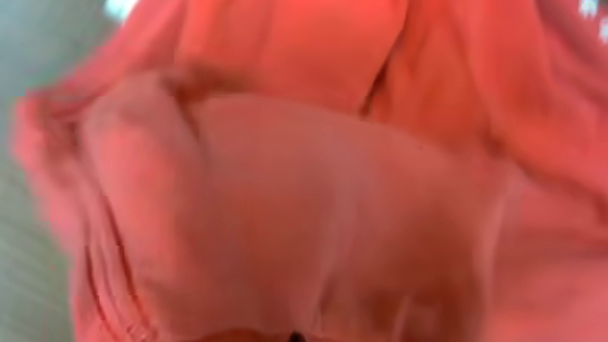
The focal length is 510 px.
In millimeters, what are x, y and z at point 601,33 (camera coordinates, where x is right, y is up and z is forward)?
(167, 77, 294)

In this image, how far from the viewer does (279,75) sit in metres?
0.24

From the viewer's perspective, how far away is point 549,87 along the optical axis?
27.2 cm

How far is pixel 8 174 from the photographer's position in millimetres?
232

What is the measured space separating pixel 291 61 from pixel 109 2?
9.1cm

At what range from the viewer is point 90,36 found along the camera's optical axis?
0.23 metres

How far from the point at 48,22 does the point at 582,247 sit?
297 millimetres

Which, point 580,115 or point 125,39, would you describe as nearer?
point 125,39

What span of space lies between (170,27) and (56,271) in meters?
0.13

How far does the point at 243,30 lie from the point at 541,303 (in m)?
0.21

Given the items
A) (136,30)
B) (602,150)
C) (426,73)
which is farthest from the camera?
(602,150)

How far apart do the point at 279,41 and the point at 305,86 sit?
0.081ft

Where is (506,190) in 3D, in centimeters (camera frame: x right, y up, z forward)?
(10.5, -1.0, 26.9)

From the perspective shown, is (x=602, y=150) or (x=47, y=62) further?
(x=602, y=150)

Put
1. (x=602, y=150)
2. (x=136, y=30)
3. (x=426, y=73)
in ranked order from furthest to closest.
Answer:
(x=602, y=150) → (x=426, y=73) → (x=136, y=30)

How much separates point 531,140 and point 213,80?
6.60 inches

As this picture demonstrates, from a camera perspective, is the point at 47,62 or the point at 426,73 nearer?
the point at 47,62

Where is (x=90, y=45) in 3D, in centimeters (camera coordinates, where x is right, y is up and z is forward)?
(-10.2, 6.0, 23.6)

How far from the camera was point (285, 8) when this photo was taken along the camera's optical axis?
9.48 inches

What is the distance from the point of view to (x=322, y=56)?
0.804 ft

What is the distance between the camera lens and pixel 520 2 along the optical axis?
262 mm

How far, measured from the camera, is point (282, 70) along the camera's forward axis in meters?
0.24

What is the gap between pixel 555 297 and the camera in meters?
0.27
